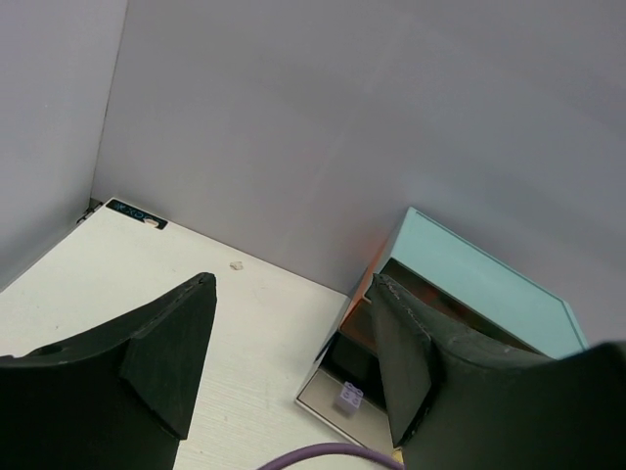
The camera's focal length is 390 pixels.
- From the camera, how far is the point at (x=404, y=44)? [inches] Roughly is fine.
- The camera is 23 in from the point at (x=404, y=44).
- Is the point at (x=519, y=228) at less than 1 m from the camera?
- Yes
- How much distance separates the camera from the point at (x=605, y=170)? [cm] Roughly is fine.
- Around 65 cm.
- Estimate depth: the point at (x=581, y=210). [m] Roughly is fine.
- Maybe 0.69 m.
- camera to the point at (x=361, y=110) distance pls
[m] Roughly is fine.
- About 0.63 m.
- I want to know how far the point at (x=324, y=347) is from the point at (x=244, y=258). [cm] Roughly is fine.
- Just about 25 cm.
